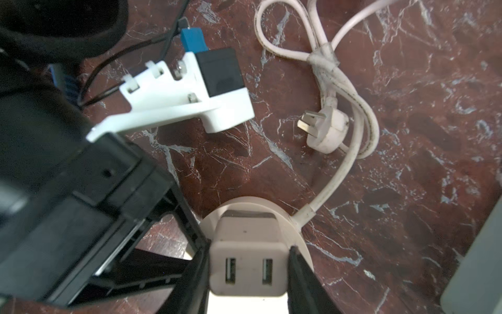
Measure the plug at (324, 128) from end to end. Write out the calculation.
Real span: about 4.3 cm
Opposite edges: (303, 114), (342, 140)
Span in the image = sqrt((342 - 303)^2 + (140 - 114)^2) = 47 px
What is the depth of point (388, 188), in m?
0.17
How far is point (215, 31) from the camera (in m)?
0.20
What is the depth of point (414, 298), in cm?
15.5
